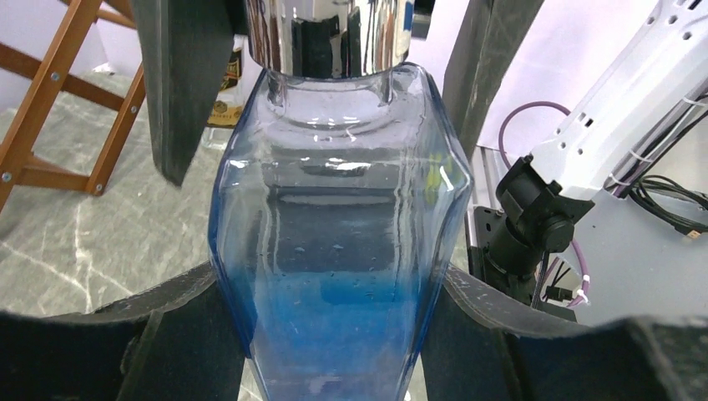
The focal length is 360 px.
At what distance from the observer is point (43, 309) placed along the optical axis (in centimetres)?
33.2

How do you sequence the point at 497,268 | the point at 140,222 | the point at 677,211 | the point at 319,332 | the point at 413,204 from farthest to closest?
1. the point at 677,211
2. the point at 497,268
3. the point at 140,222
4. the point at 319,332
5. the point at 413,204

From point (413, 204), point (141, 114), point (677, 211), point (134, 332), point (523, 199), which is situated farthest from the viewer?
point (677, 211)

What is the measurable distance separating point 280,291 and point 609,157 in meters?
0.36

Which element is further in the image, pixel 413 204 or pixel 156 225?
pixel 156 225

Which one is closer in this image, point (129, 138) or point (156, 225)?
point (156, 225)

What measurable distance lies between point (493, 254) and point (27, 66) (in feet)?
1.74

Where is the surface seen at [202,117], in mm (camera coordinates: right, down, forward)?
(-56, -32, 134)

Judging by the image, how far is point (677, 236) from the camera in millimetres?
592

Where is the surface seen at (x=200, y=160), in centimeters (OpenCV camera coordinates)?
(-22.3, -6.1, 52.5)

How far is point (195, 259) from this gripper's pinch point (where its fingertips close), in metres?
0.31

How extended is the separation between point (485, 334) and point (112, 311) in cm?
7.3

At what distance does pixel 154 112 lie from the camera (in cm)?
11.2

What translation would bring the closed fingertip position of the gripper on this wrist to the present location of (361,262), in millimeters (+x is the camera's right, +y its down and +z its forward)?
(8, -3, -61)

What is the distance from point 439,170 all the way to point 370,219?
0.062 feet

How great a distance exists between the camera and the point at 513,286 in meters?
0.44

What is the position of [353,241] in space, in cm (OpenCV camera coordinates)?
(0.0, 0.9, 8.5)

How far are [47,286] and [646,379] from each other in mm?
459

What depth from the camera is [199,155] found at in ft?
1.75

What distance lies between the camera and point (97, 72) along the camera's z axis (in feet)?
2.17

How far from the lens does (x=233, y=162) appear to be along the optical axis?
76 mm

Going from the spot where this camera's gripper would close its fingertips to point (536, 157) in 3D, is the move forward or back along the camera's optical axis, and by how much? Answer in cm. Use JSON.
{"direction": "forward", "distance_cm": 23.1}

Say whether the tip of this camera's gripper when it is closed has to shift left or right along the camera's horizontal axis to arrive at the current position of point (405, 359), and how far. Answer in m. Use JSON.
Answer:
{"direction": "right", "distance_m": 0.022}

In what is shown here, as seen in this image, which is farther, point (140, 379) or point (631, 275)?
point (631, 275)

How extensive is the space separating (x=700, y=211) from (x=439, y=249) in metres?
0.83

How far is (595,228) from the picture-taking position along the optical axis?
0.57m

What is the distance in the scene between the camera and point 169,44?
10.7cm
